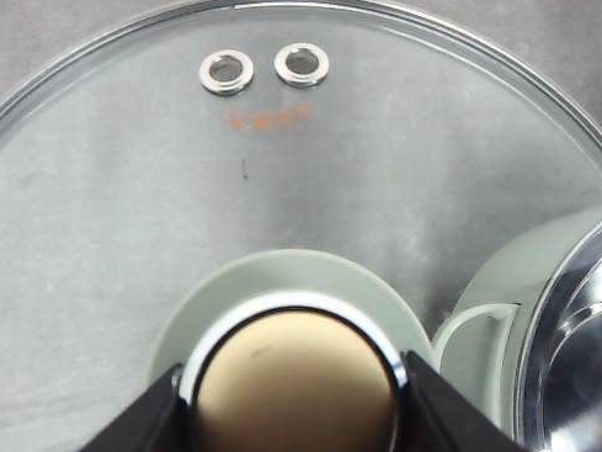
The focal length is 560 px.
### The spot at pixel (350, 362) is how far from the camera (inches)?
Depth: 4.2in.

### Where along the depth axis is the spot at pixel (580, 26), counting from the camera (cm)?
The spot at pixel (580, 26) sits about 44.4cm away.

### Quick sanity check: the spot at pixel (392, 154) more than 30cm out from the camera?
yep

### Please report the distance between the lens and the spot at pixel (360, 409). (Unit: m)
I'd say 0.105m.

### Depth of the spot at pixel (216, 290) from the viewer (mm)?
Its depth is about 134mm.

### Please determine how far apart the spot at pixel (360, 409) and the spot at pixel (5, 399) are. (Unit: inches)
Estimated: 13.8in.

